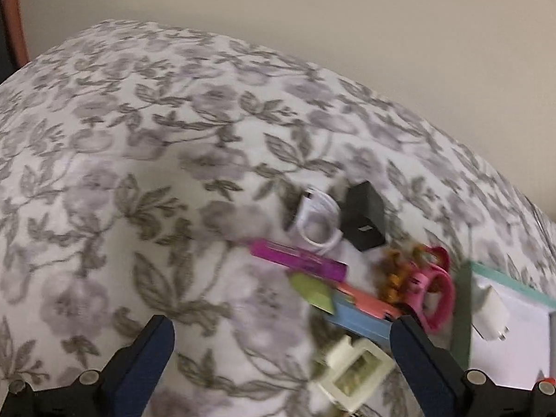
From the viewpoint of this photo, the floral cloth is 0.238 meters away.
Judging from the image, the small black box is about 0.062 meters long.
